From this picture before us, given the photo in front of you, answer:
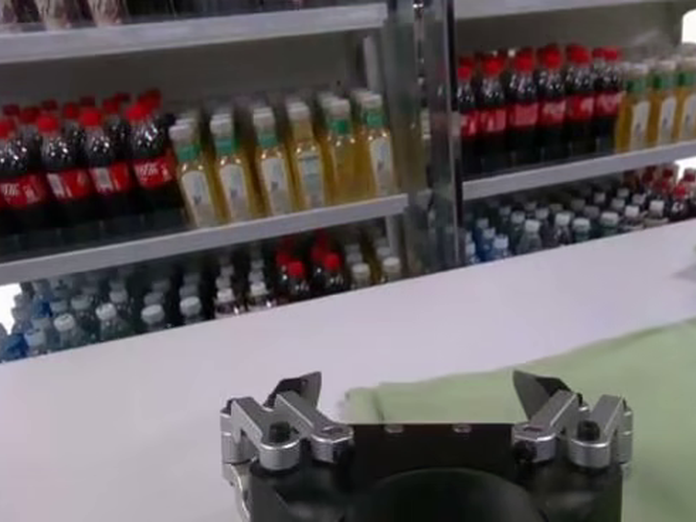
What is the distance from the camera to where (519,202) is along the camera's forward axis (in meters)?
1.23

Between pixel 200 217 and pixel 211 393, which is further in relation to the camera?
pixel 200 217

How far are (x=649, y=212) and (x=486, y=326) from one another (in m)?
1.02

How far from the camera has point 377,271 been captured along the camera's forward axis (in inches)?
42.76

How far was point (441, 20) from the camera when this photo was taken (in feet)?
2.52

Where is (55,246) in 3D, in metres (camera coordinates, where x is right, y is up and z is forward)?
(-0.534, 0.027, 0.903)

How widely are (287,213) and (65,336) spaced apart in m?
0.49

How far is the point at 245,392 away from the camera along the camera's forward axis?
0.34 meters

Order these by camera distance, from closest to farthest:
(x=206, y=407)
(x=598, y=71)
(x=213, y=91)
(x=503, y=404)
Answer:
(x=503, y=404) < (x=206, y=407) < (x=598, y=71) < (x=213, y=91)

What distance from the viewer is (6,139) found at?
84.1 cm

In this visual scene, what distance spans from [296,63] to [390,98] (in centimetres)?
36.9

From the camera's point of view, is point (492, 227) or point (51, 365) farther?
point (492, 227)

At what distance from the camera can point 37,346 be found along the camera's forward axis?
956 millimetres

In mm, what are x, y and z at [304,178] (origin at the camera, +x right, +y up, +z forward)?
(-84, 164, 934)

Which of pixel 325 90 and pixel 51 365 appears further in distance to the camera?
pixel 325 90

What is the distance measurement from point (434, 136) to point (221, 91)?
610 mm

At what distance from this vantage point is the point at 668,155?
41.19 inches

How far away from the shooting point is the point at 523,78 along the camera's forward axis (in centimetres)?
96.1

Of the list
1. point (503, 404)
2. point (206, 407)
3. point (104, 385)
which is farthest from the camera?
point (104, 385)

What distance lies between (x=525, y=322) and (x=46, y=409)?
36.5 centimetres

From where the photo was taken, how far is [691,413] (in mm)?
257

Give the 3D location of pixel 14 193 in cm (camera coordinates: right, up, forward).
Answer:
(-57.1, 11.6, 85.3)

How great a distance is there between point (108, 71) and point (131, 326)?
1.942 feet
